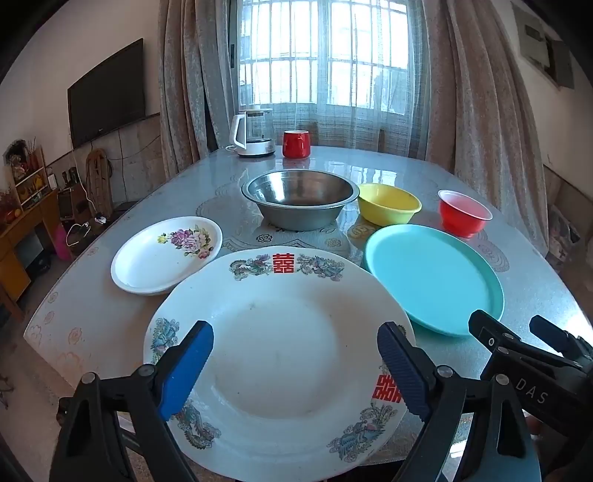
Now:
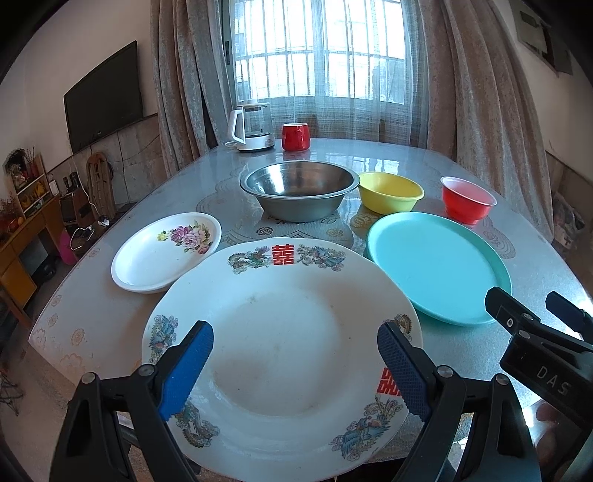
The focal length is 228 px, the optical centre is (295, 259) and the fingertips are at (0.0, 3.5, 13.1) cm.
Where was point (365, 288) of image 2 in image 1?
[363, 298]
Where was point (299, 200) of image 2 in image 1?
[299, 209]
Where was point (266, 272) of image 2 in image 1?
[267, 280]
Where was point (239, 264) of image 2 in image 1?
[241, 271]
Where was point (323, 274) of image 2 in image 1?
[322, 283]
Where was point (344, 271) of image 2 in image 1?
[342, 281]
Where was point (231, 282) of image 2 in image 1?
[232, 288]
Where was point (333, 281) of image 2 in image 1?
[332, 291]
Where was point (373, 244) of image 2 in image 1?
[370, 255]
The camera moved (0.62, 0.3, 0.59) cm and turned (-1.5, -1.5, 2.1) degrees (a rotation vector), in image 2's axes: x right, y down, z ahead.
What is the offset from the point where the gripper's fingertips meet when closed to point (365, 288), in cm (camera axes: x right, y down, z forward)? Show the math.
In image 1: (363, 298)
Lens distortion: small
Corrected for the turn = (363, 298) rotated by (1.5, 1.5, -2.1) degrees = (371, 290)
Parallax in x = 371 - 365 = 6 px, too small to triangulate
Depth by eye ≈ 17.9 cm
Right of the camera ≈ 5.8 cm
Down from the camera ≈ 2.4 cm
Offset = (right, down, depth) - fingertips = (5.8, 2.4, 17.9) - (0.0, 3.5, 13.1) = (5.8, -1.1, 4.8) cm
Between the fingers? no
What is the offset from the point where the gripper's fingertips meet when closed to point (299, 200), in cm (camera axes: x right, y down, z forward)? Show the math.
In image 1: (299, 209)
Lens distortion: small
Corrected for the turn = (299, 209) rotated by (1.5, 1.5, -2.1) degrees = (303, 202)
Parallax in x = 303 - 299 = 4 px, too small to triangulate
Depth by eye ≈ 25.8 cm
Right of the camera = (x - centre x) · depth / focal length = (299 - 295) · 25.8 / 228 = 0.5 cm
Down from the camera = (y - centre y) · depth / focal length = (200 - 259) · 25.8 / 228 = -6.7 cm
Offset = (right, down, depth) - fingertips = (0.5, -6.7, 25.8) - (0.0, 3.5, 13.1) = (0.5, -10.2, 12.7) cm
Between the fingers? no
